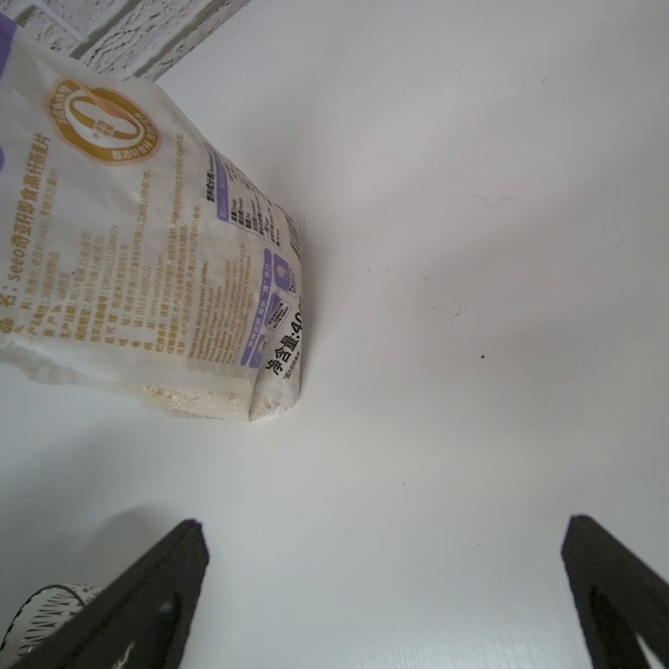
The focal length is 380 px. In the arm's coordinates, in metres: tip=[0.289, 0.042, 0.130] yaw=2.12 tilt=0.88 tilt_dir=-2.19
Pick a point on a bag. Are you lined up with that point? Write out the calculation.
Bag: at (80, 249)
Where the gripper would land, going straight down: (488, 504)
Gap right in the picture ≈ -0.134 m
Gap up in the picture ≈ 0.096 m
Picture right, in the arm's axes = (cos(yaw), sin(yaw)) = (cos(2.12), sin(2.12)) = (-0.522, 0.853)
Picture up, in the arm's axes = (-sin(yaw), cos(yaw)) = (-0.853, -0.522)
Move = gap right × picture right + gap up × picture up = -0.134 × (-0.522, 0.853) + 0.096 × (-0.853, -0.522) = (-0.012, -0.164) m
New position = tip + move = (0.289, 0.042) + (-0.012, -0.164) = (0.277, -0.122) m
Length of the move = √((-0.012)² + (-0.164)²) = 0.164 m
Lined up (within 0.02 m)? 0.164 ≥ 0.02, so no
